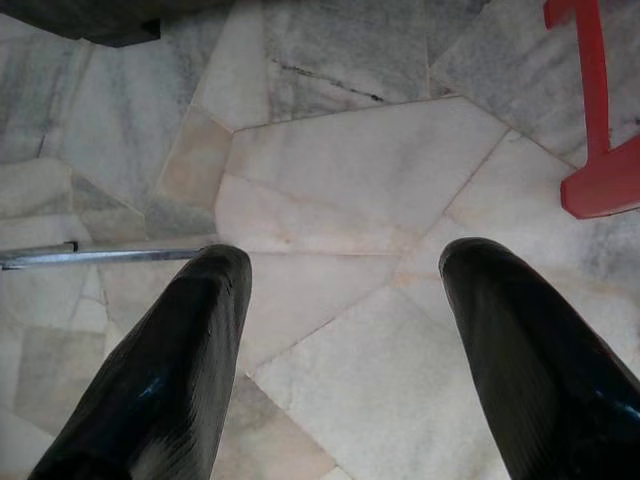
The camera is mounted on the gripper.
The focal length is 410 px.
The z-distance from the camera to the spot at pixel (x=465, y=440) is 0.677 meters.
Between the spot at pixel (x=578, y=258) and the spot at pixel (x=327, y=302), the distance is 0.408 meters.
The z-distance from the camera to the spot at pixel (x=381, y=66) is 0.695 meters.
